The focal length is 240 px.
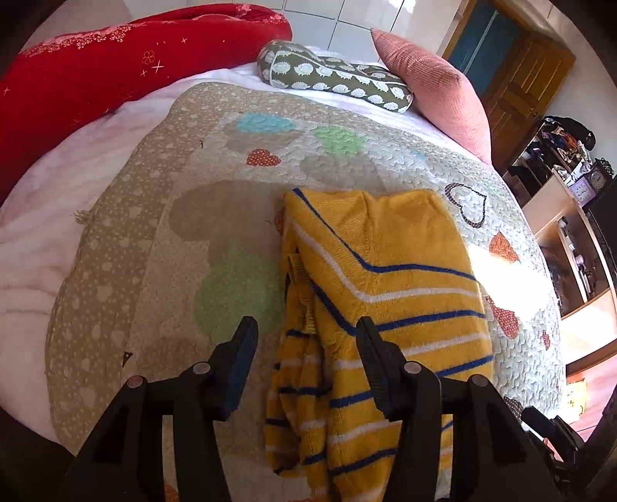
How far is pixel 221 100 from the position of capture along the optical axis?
343 millimetres

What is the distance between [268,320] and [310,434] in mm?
101

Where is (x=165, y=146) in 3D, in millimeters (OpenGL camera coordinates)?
(-196, 159, -260)

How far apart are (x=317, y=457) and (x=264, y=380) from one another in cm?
7.5

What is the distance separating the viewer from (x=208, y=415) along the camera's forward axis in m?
0.058

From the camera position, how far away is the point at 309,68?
402 mm

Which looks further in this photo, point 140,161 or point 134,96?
point 134,96

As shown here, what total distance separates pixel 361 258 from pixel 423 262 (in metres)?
0.056

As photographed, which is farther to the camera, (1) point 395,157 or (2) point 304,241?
(1) point 395,157

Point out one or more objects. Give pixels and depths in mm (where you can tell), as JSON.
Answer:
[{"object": "red bolster", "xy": [115, 65]}, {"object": "green patterned cushion", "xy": [331, 73], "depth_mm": 427}, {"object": "small yellow sweater", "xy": [385, 285], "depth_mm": 155}, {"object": "quilted bedspread", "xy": [231, 216], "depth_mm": 235}, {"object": "wooden door", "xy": [517, 85]}, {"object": "pink pillow", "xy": [435, 92], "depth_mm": 380}]

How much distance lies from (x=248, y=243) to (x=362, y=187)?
174 millimetres

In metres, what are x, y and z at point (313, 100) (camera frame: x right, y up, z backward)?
(0.013, 0.324, -0.404)

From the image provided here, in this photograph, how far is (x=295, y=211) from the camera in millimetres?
192

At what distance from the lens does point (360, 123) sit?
15.82 inches

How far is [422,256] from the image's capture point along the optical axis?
0.178 meters

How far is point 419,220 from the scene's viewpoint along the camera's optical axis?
0.698ft

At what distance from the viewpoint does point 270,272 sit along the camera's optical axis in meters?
0.215

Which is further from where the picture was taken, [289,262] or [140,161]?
[140,161]
